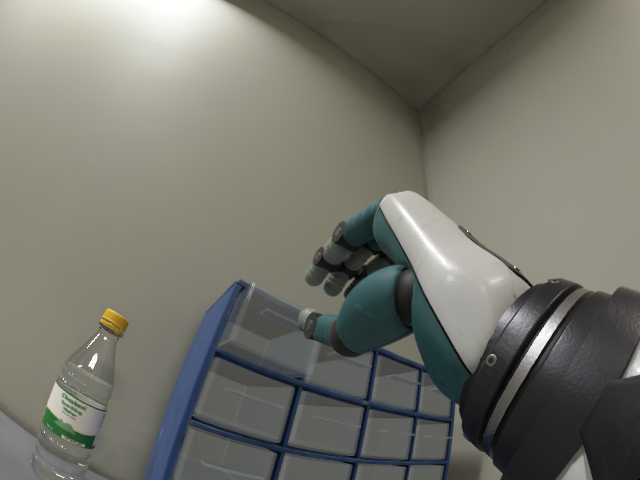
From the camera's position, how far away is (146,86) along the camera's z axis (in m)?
0.51

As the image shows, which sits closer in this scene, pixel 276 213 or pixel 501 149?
pixel 276 213

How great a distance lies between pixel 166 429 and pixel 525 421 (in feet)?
1.05

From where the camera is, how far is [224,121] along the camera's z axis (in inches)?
23.90

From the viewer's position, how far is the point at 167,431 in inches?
8.26

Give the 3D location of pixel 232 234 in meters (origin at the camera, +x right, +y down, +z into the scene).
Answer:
(-0.160, -0.010, 0.494)

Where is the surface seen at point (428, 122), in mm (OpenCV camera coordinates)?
(605, -655, 1384)

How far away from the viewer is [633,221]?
31.1 centimetres

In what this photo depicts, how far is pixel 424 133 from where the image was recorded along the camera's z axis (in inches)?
53.60

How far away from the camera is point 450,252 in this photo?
0.09 metres

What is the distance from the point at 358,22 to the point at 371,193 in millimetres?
1184

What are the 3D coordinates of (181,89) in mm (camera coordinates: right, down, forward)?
(-348, -378, 572)

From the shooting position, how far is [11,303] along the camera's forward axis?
0.21 metres

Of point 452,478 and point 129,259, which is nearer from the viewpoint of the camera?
point 129,259

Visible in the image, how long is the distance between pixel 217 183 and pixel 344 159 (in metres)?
0.43

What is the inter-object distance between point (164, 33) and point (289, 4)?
3.221ft

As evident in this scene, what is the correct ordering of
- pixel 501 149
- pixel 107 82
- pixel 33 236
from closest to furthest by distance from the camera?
1. pixel 33 236
2. pixel 107 82
3. pixel 501 149

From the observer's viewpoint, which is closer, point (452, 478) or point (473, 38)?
point (452, 478)

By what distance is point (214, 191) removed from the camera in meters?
0.51

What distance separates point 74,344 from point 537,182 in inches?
41.35

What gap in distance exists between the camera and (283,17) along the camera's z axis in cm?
121.9

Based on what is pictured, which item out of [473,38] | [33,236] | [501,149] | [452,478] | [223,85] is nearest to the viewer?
[33,236]

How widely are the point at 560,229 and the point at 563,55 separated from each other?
2.641 feet
